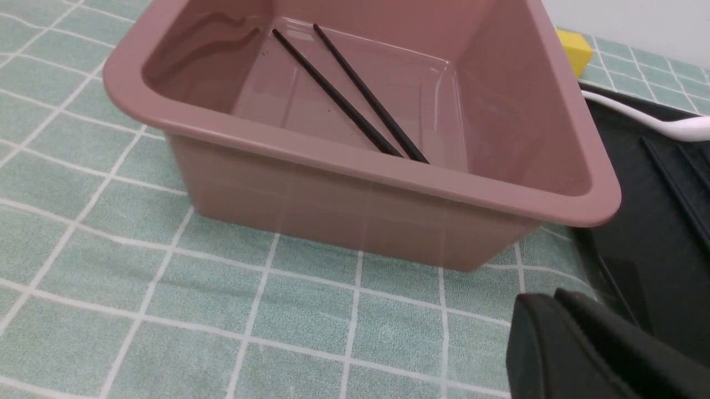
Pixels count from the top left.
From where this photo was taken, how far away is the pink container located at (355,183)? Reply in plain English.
About 21.0 centimeters.

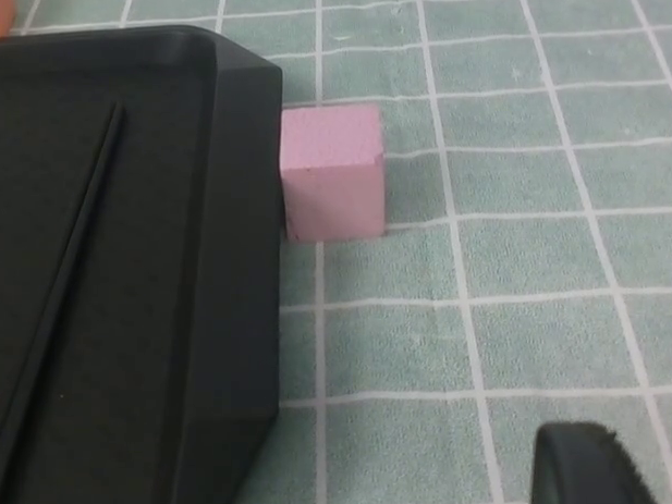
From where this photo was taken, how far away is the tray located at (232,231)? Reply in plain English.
About 33.1 centimeters.

